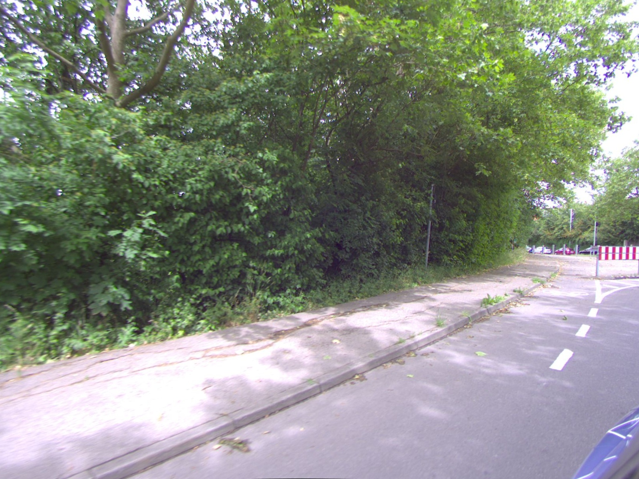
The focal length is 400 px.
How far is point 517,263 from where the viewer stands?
1912cm

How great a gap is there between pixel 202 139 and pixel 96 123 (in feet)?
4.88

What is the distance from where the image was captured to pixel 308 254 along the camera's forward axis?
7796 mm

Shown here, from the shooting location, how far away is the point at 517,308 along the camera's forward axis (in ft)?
26.9

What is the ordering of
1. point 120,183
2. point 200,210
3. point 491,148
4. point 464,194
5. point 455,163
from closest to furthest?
point 120,183, point 200,210, point 491,148, point 464,194, point 455,163

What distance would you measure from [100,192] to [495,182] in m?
15.2

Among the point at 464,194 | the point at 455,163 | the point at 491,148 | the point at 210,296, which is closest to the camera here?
the point at 210,296

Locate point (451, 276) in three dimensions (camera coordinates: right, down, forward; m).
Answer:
(3.91, 1.06, 11.97)

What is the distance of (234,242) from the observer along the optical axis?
6.49 m

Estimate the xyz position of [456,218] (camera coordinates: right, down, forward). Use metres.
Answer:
(4.67, -0.70, 13.73)

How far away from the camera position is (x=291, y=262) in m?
6.98

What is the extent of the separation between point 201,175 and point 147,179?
743 mm

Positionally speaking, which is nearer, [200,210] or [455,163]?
[200,210]

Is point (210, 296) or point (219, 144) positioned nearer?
point (219, 144)

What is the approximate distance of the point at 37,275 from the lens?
4321 millimetres

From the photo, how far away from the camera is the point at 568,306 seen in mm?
8379

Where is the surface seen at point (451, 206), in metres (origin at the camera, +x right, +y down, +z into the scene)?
(4.42, -1.06, 13.44)

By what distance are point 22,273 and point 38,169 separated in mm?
1470

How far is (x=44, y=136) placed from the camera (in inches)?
141

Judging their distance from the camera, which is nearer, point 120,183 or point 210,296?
point 120,183

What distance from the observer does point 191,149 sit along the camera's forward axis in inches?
230

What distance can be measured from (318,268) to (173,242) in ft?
11.9

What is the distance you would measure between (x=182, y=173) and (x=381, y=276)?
5.30 meters
